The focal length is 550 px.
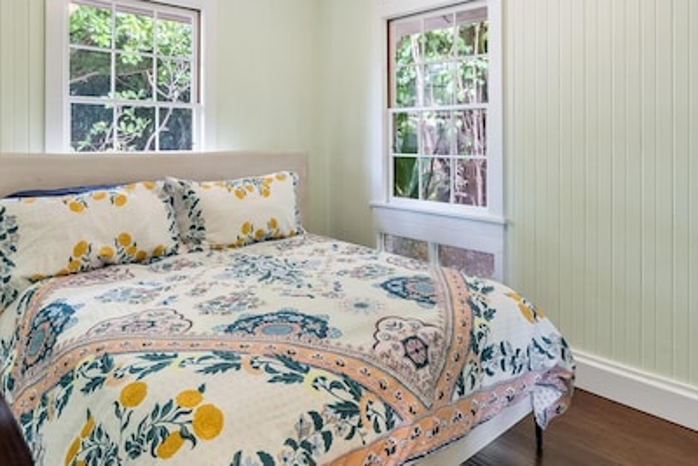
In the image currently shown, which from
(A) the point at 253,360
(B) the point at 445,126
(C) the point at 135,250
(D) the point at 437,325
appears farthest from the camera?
(B) the point at 445,126

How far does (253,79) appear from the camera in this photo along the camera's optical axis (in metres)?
3.91

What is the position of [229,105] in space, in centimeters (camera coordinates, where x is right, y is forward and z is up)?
(-81, 377, 86)

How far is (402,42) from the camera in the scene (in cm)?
377

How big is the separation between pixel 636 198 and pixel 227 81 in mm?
2610

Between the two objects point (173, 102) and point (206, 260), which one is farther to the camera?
point (173, 102)

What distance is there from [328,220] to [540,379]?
98.5 inches

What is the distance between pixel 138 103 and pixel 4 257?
1374mm

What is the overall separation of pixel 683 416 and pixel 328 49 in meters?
3.29

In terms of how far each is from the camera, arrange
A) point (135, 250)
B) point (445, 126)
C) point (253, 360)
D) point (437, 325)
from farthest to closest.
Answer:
point (445, 126), point (135, 250), point (437, 325), point (253, 360)

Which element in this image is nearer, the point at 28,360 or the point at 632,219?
the point at 28,360

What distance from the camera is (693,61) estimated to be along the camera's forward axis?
239cm

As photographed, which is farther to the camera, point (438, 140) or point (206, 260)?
point (438, 140)

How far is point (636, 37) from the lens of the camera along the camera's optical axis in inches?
101

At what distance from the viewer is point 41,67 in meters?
3.00

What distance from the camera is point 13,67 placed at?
115 inches

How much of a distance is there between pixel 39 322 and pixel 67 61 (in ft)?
5.69

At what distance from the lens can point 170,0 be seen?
134 inches

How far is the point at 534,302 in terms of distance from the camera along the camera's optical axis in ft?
10.1

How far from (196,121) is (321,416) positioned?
2.72m

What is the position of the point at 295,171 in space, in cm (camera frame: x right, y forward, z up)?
(-38, 398, 44)

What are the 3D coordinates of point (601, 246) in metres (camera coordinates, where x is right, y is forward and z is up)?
(1.28, 2.77, -0.07)

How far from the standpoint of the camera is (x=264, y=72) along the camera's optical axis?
396cm
